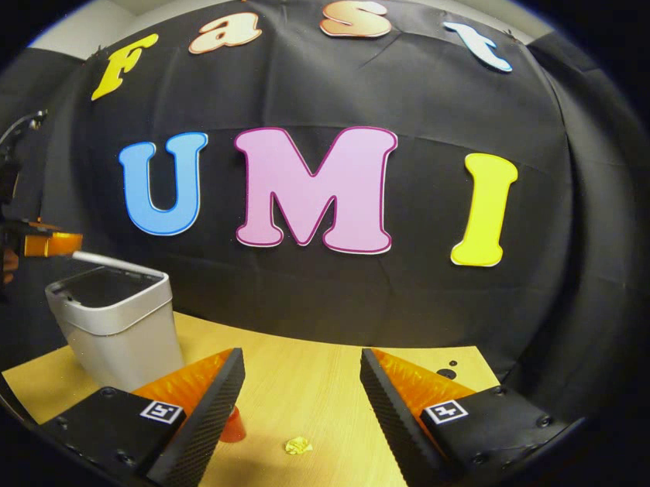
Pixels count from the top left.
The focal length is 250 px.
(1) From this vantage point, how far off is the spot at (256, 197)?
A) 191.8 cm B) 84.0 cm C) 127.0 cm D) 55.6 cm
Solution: D)
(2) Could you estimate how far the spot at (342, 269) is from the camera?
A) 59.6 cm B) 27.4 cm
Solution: A)
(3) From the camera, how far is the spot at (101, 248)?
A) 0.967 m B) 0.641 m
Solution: B)
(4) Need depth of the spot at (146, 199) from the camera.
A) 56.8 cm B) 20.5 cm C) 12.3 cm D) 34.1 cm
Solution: A)
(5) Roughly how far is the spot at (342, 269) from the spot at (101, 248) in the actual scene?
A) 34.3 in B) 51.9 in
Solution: A)
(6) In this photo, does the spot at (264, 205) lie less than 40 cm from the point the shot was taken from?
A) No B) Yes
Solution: A)
